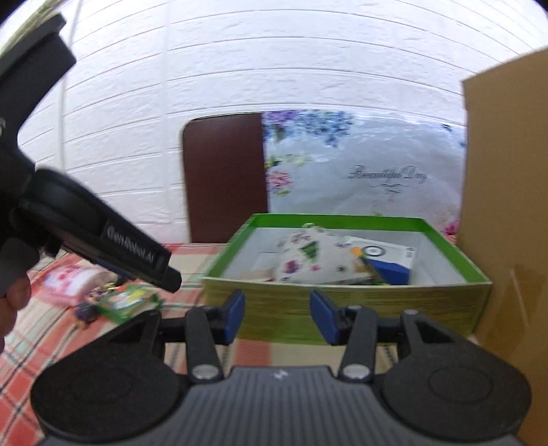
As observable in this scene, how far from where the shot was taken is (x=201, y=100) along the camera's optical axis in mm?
426

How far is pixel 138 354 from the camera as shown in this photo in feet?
0.184

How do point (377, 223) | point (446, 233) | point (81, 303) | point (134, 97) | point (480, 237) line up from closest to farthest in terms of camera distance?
point (480, 237)
point (81, 303)
point (377, 223)
point (134, 97)
point (446, 233)

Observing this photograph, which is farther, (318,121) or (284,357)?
(318,121)

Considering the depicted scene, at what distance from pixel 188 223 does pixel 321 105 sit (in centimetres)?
34.9

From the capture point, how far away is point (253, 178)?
45.6cm

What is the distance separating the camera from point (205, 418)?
0.040 metres

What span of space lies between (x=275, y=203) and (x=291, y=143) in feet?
0.379

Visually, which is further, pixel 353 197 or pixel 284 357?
pixel 353 197

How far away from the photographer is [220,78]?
412 millimetres

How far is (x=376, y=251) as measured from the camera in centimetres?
32.2

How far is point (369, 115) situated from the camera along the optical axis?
1.385ft

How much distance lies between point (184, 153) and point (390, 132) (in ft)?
1.309

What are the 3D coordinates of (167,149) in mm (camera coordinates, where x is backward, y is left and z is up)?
(-456, 230, 174)

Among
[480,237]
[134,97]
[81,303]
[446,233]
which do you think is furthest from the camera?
[446,233]

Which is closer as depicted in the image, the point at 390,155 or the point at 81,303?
the point at 81,303

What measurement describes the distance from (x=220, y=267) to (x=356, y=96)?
40.3cm

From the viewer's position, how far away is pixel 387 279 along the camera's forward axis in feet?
0.924

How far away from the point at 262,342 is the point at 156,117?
1.528ft

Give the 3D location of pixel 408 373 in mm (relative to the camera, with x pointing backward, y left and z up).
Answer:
(-51, -32, -34)

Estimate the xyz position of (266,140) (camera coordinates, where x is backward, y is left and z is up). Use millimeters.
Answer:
(-430, 26, 169)

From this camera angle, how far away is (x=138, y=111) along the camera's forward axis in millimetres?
427

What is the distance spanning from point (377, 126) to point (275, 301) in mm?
386
